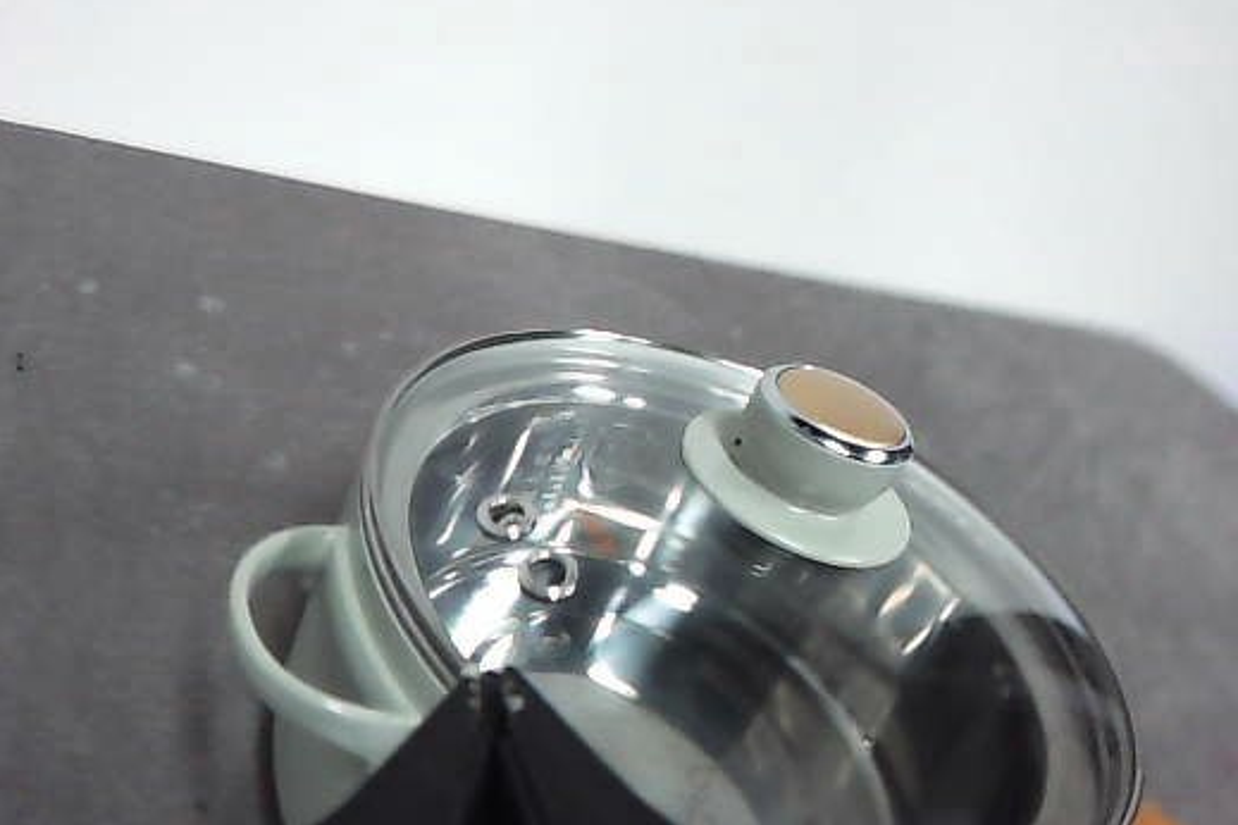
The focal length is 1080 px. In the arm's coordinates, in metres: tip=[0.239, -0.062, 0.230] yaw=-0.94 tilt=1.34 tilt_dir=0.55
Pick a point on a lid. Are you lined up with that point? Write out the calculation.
Lid: pixel (759, 628)
Spot straight below the gripper: below the picture
Gap right in the picture ≈ 0.149 m
Gap up in the picture ≈ 0.212 m
Picture right, in the arm's axes = (cos(yaw), sin(yaw)) = (cos(-0.94), sin(-0.94)) = (0.590, -0.808)
Picture up, in the arm's axes = (-sin(yaw), cos(yaw)) = (0.808, 0.590)
Move = gap right × picture right + gap up × picture up = 0.149 × (0.590, -0.808) + 0.212 × (0.808, 0.590) = (0.259, 0.005) m
Goal = tip + move = (0.239, -0.062) + (0.259, 0.005) = (0.498, -0.057) m
Distance to move = √(0.259² + 0.005²) = 0.259 m
Lined up (within 0.02 m)? 0.259 ≥ 0.02, so no
